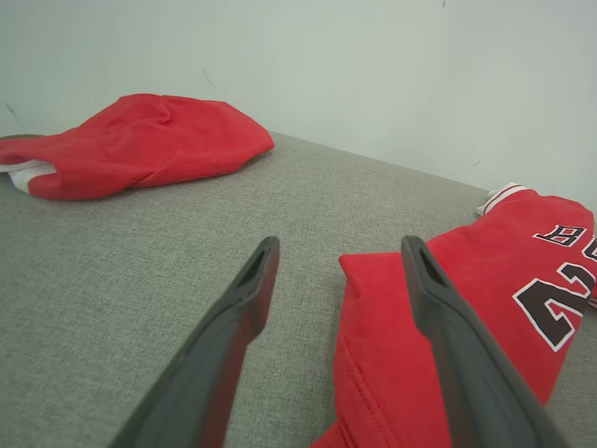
[INFO] depth at the spot at (416, 293) (inches): 3
[INFO] camera-to-spot at (548, 82) distance (inches): 19
[INFO] shallower of the spot at (525, 132) and the spot at (362, 375): spot at (362, 375)
[INFO] closest between the spot at (392, 239) and the spot at (68, 101): spot at (392, 239)
[INFO] real distance the spot at (548, 82) to the spot at (392, 239) (inches): 20
